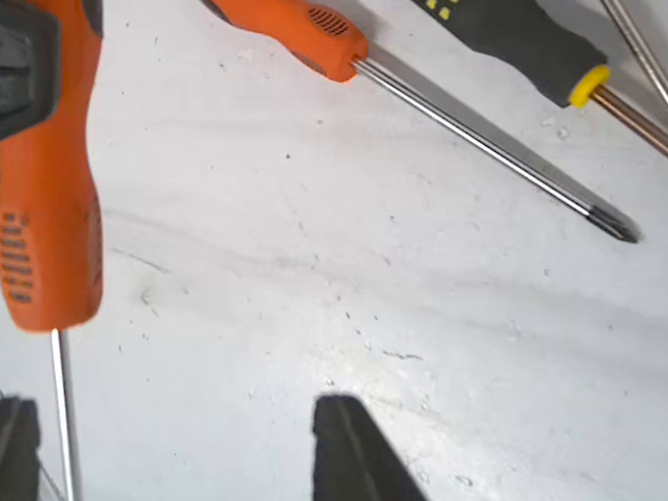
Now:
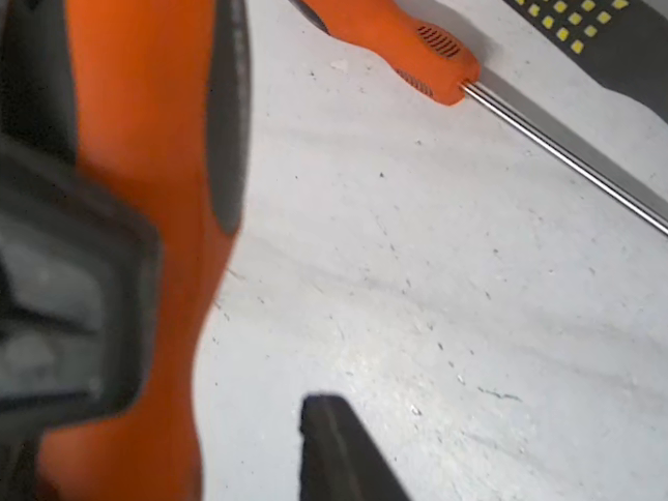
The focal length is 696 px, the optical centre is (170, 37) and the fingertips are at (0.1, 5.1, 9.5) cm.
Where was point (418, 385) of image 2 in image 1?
[330, 356]
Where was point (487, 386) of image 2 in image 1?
[390, 349]
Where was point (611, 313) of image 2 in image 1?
[495, 264]
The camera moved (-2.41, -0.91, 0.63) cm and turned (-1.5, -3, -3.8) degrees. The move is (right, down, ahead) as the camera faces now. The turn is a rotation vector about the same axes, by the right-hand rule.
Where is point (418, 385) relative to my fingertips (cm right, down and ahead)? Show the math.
In image 1: (330, 356)
Lens distortion: small
With the camera's turn undone = (330, 356) rotated by (1.5, 3, 3.8) degrees = (346, 349)
Parallax in x = 346 - 418 = -72 px
Pixels from centre = 346 - 170 = 176 px
Depth = (focal length · move right - pixels from centre · move ahead) / parallax = (696 · (-2.41) - 176 · 0.63) / (-72) = (-1677.36 - 110.88) / (-72) = -1788.24 / (-72) = 24.8 cm
Right of the camera ≈ 8.9 cm
Down from the camera ≈ 11.6 cm
From the fingertips = (right, down, depth) - fingertips = (8.9, 11.6, 24.8) - (0.1, 5.1, 9.5) = (8.8, 6.5, 15.3) cm
Would the fingertips close on that exact spot? no
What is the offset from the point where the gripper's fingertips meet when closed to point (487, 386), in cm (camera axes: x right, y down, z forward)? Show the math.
In image 1: (390, 349)
Lens distortion: small
With the camera's turn undone = (390, 349) rotated by (1.5, 3, 3.8) degrees = (407, 348)
Parallax in x = 407 - 487 = -80 px
Pixels from centre = 407 - 170 = 237 px
Depth = (focal length · move right - pixels from centre · move ahead) / parallax = (696 · (-2.41) - 237 · 0.63) / (-80) = (-1677.36 - 149.31) / (-80) = -1826.67 / (-80) = 22.8 cm
Right of the camera ≈ 10.5 cm
Down from the camera ≈ 10.7 cm
From the fingertips = (right, down, depth) - fingertips = (10.5, 10.7, 22.8) - (0.1, 5.1, 9.5) = (10.4, 5.6, 13.3) cm
Would the fingertips close on that exact spot? no
